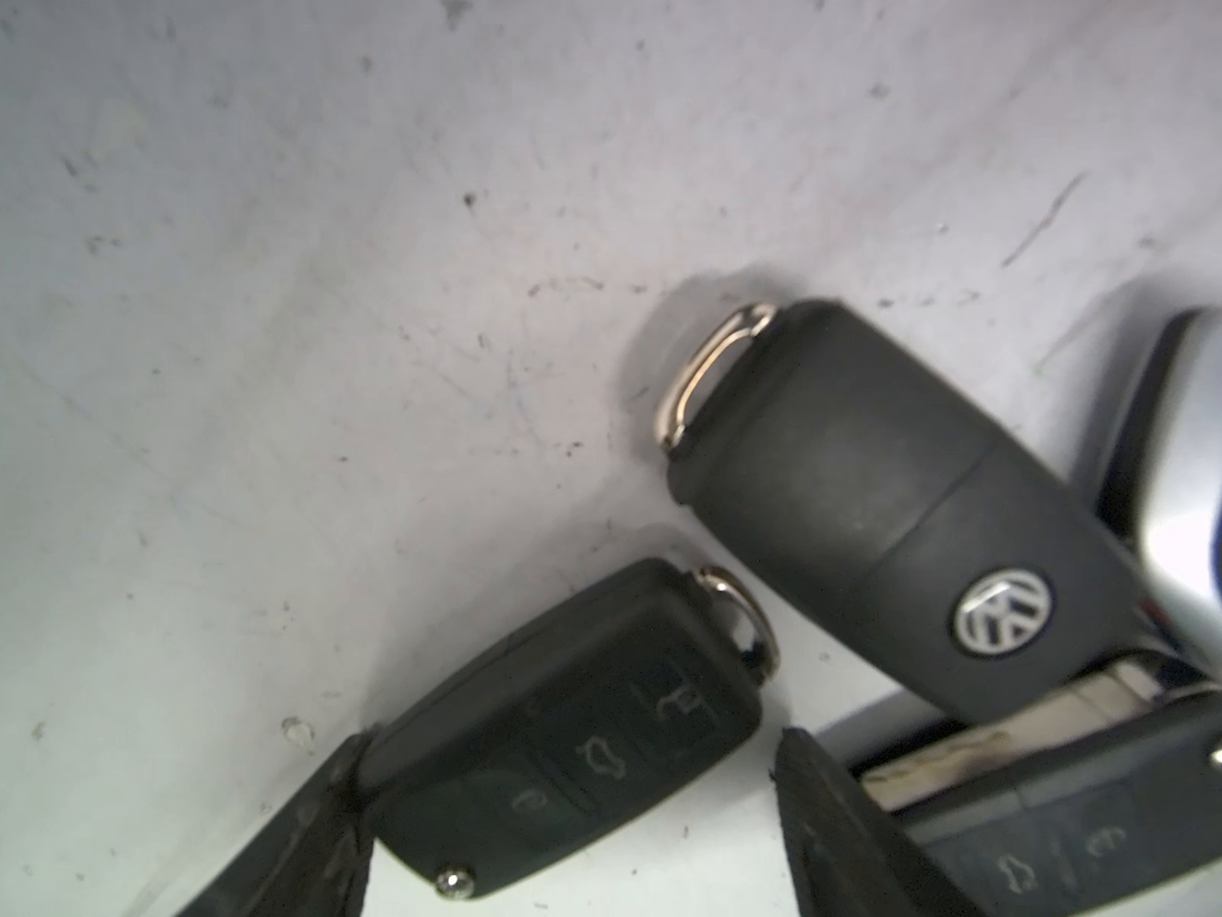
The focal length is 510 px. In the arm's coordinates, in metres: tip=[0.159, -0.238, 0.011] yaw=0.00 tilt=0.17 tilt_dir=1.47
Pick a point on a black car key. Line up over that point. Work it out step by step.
Black car key: at (607, 701)
Going straight down, the gripper lands at: (555, 747)
Gap right in the picture ≈ 0.007 m
Gap up in the picture ≈ 0.024 m
Picture right, in the arm's axes = (cos(yaw), sin(yaw)) = (cos(0.00), sin(0.00)) = (1.000, 0.000)
Picture up, in the arm's axes = (-sin(yaw), cos(yaw)) = (0.000, 1.000)
Move = gap right × picture right + gap up × picture up = 0.007 × (1.000, 0.000) + 0.024 × (0.000, 1.000) = (0.007, 0.024) m
New position = tip + move = (0.159, -0.238) + (0.007, 0.024) = (0.166, -0.214) m
Distance to move = √(0.007² + 0.024²) = 0.025 m
Lined up to begin with (within 0.02 m)? 0.025 ≥ 0.02, so no
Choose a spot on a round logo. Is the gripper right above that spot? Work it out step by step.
Round logo: at (1004, 609)
Going straight down, the gripper lands at: (555, 747)
Gap right in the picture ≈ 0.059 m
Gap up in the picture ≈ 0.038 m
Picture right, in the arm's axes = (cos(yaw), sin(yaw)) = (cos(0.00), sin(0.00)) = (1.000, 0.000)
Picture up, in the arm's axes = (-sin(yaw), cos(yaw)) = (0.000, 1.000)
Move = gap right × picture right + gap up × picture up = 0.059 × (1.000, 0.000) + 0.038 × (0.000, 1.000) = (0.059, 0.038) m
New position = tip + move = (0.159, -0.238) + (0.059, 0.038) = (0.218, -0.200) m
Distance to move = √(0.059² + 0.038²) = 0.070 m
Lined up (within 0.02 m)? 0.070 ≥ 0.02, so no
